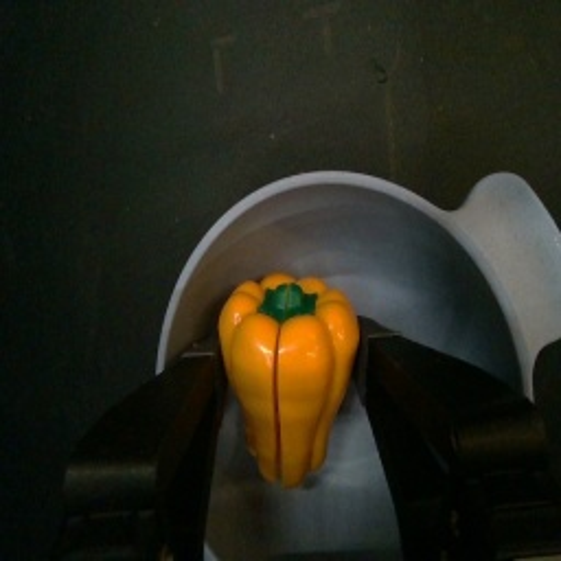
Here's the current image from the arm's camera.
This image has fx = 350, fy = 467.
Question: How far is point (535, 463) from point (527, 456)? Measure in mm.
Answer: 2 mm

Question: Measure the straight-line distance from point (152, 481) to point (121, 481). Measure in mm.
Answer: 6 mm

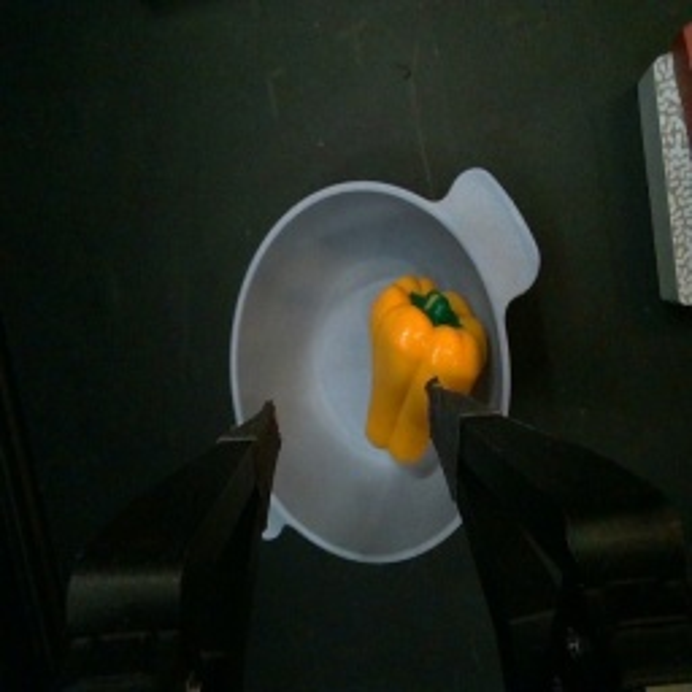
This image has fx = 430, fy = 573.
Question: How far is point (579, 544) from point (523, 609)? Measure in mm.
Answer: 38 mm

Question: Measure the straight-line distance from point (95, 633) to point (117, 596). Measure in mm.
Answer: 6 mm

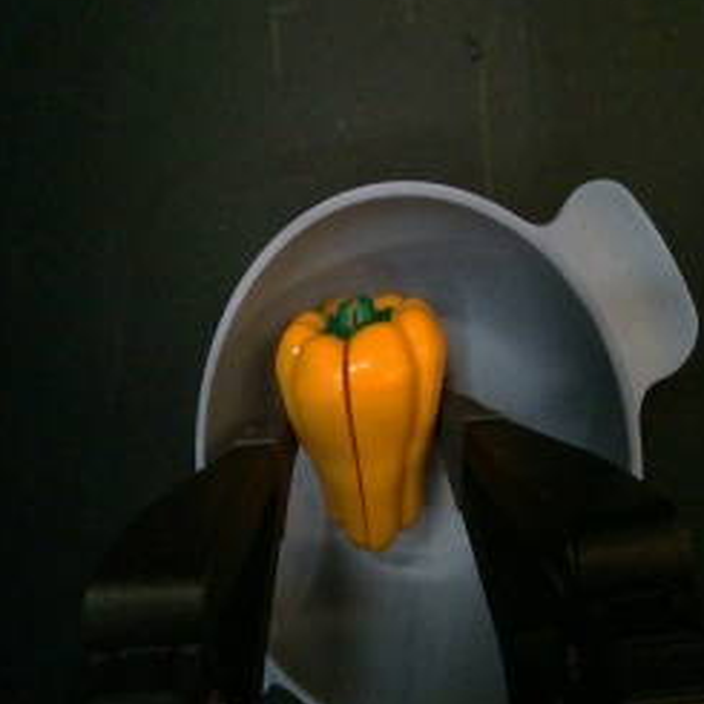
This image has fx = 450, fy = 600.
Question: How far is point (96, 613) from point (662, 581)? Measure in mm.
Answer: 89 mm

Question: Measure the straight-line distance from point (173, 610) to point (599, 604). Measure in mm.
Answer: 67 mm

